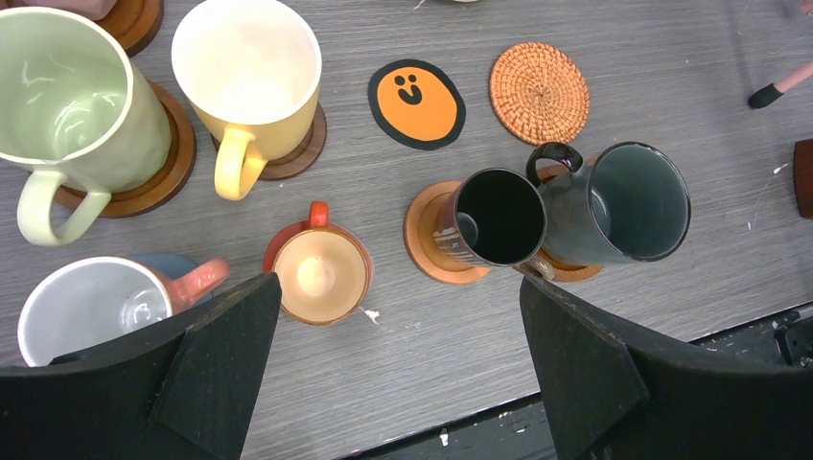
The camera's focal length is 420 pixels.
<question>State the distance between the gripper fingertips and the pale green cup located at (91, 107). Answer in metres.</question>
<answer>roughly 0.279 meters</answer>
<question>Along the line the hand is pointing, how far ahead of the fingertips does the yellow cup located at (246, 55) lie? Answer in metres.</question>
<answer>roughly 0.179 meters</answer>
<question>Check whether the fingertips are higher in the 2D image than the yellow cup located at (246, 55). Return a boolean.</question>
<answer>false</answer>
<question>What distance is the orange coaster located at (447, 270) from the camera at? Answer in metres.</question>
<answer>roughly 0.349 meters</answer>
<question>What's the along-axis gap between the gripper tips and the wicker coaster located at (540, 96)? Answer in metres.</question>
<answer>roughly 0.275 meters</answer>
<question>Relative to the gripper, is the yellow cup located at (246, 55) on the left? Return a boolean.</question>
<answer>true</answer>
